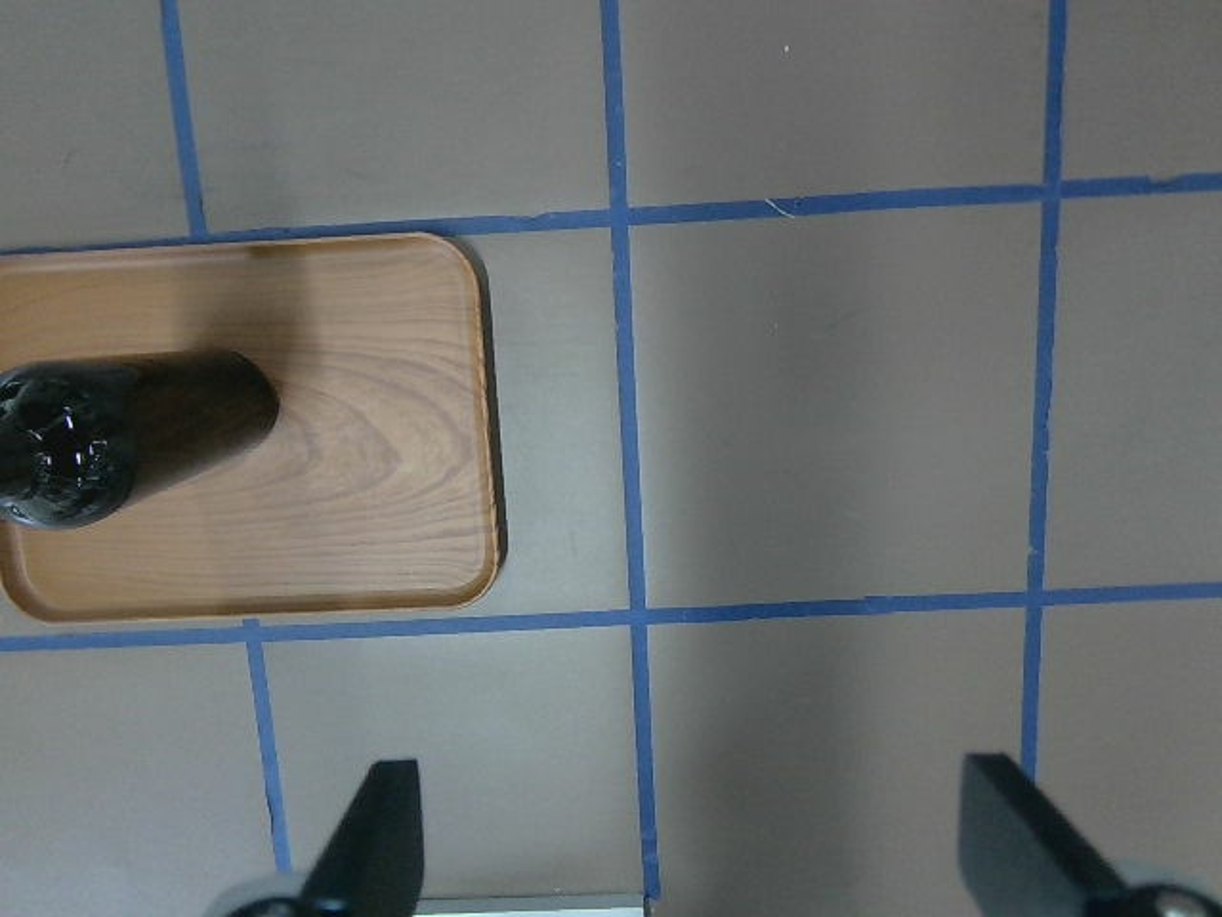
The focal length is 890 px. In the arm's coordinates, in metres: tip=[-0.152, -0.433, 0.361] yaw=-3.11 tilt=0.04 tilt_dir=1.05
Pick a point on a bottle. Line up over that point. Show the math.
Bottle: pixel (100, 434)
Where the gripper would land: (653, 467)
Gap right in the picture ≈ -0.230 m
Gap up in the picture ≈ 0.044 m
Picture right, in the arm's axes = (cos(yaw), sin(yaw)) = (cos(-3.11), sin(-3.11)) = (-1.000, -0.032)
Picture up, in the arm's axes = (-sin(yaw), cos(yaw)) = (0.032, -1.000)
Move = gap right × picture right + gap up × picture up = -0.230 × (-1.000, -0.032) + 0.044 × (0.032, -1.000) = (0.231, -0.037) m
Target = tip + move = (-0.152, -0.433) + (0.231, -0.037) = (0.079, -0.470) m
Length of the move = √(0.231² + (-0.037)²) = 0.234 m
Lined up before moving (within 0.02 m)? 0.234 ≥ 0.02, so no
